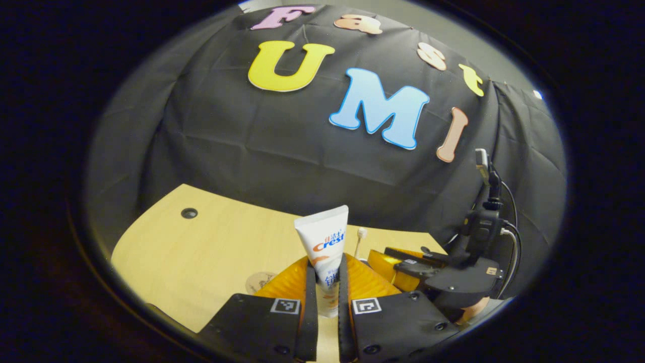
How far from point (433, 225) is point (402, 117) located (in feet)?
2.42

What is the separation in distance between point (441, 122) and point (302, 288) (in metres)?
0.95

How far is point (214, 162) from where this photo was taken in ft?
2.10

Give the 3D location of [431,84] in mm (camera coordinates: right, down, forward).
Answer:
(555, -586, 536)

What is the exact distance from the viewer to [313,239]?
0.09m

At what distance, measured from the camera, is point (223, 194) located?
2.313 ft

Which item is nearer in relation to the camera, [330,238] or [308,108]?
[330,238]

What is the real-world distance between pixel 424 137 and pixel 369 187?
0.41 meters

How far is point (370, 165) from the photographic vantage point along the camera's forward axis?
72.6cm

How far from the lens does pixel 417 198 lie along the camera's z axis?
31.31 inches

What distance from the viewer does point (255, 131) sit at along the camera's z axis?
0.62 m

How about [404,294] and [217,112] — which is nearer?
[404,294]

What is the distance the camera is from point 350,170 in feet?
2.40

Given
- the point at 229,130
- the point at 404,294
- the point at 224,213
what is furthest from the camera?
the point at 229,130

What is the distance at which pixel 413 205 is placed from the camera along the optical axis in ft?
2.67

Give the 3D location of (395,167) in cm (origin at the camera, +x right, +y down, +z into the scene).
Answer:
(34.8, -9.6, 72.9)

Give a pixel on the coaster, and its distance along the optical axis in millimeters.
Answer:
(259, 281), 293 millimeters

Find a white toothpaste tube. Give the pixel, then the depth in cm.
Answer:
(323, 241), 9.6 cm

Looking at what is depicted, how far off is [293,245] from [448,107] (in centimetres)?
105.2

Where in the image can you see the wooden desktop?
(202, 242)
